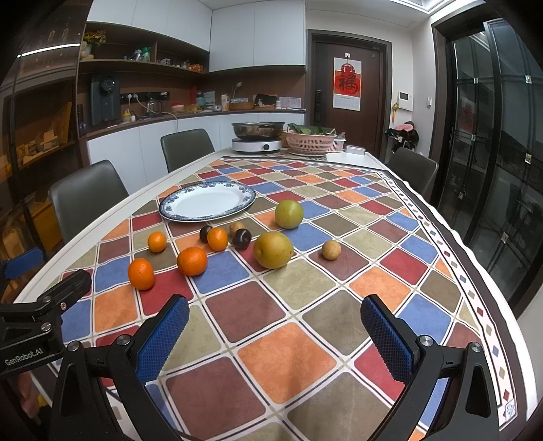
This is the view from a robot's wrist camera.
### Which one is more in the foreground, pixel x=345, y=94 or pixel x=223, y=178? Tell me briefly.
Comparing how far pixel x=345, y=94 and pixel x=223, y=178 are from the camera, the nearer is pixel x=223, y=178.

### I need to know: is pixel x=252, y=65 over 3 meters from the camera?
No

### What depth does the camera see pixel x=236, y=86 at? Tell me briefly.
From the lens, pixel x=236, y=86 is about 1.9 meters away.

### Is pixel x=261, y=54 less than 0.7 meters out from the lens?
No

